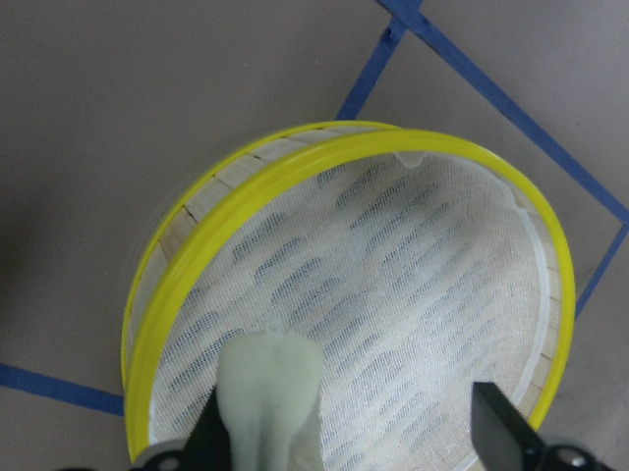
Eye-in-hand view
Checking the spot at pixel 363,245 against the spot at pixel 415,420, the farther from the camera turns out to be the spot at pixel 415,420.
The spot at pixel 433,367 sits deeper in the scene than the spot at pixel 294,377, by 12 cm.
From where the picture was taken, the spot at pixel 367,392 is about 24 cm away.
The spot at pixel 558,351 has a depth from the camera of 24 cm.
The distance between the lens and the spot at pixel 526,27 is 26 cm.
